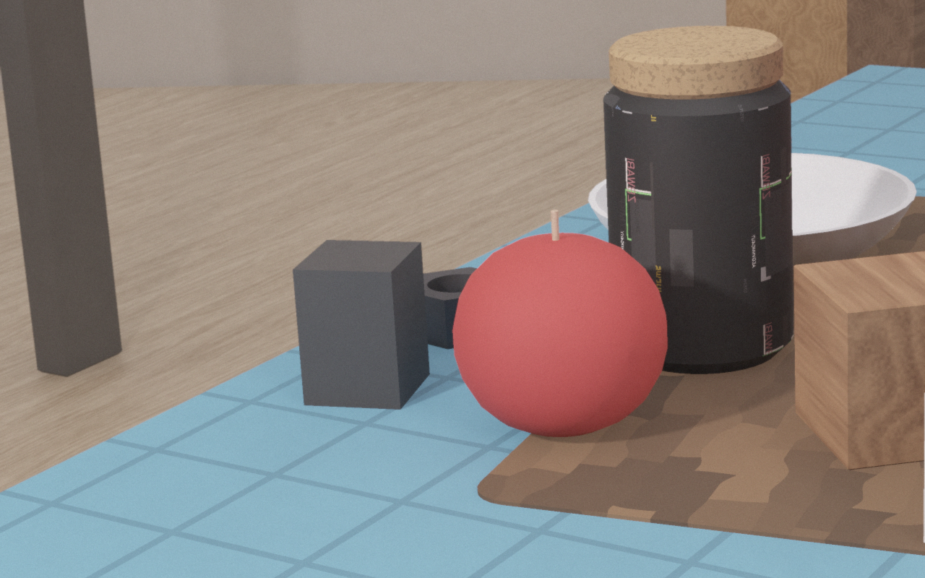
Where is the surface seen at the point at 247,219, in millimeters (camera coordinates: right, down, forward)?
(-348, -113, 3504)

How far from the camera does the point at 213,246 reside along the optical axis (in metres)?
3.37

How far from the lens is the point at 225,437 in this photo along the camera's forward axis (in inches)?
30.41

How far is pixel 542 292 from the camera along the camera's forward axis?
2.351ft

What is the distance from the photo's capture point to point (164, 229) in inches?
136.77

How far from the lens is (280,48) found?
4483 millimetres

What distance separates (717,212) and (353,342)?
0.14 metres

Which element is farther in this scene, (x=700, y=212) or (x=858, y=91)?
(x=858, y=91)

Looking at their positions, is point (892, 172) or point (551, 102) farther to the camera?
point (551, 102)

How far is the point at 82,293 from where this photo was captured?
9.219 ft

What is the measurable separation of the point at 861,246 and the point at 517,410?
0.724 feet

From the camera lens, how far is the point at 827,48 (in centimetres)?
289.9

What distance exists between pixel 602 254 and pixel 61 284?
2.12 metres

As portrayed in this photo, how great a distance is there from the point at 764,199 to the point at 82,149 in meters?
2.09

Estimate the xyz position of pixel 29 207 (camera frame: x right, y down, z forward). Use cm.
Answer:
(-55.1, -10.3, 275.5)

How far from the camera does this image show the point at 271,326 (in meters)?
2.96

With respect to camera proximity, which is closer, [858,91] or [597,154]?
[858,91]

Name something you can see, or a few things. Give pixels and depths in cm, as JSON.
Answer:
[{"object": "block", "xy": [361, 324], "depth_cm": 78.3}]
